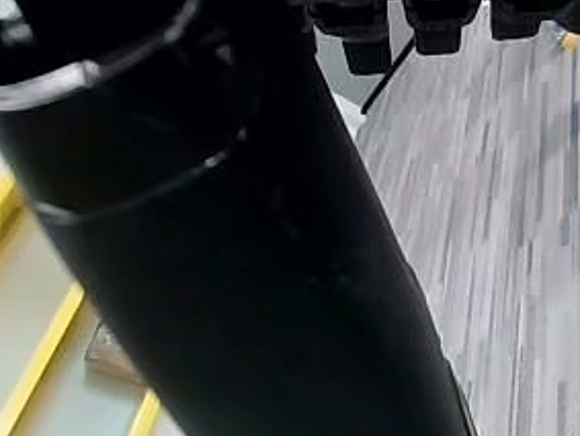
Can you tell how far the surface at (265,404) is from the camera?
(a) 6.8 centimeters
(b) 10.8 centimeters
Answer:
(a)
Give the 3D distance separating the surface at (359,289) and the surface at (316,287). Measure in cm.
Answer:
0.5 centimeters.
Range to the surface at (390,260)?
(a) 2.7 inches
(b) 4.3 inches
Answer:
(a)
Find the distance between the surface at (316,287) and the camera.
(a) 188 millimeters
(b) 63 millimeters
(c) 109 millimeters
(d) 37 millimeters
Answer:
(b)
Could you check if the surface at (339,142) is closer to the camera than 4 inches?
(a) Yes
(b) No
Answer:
(a)
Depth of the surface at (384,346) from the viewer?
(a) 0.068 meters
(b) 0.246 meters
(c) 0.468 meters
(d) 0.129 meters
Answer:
(a)
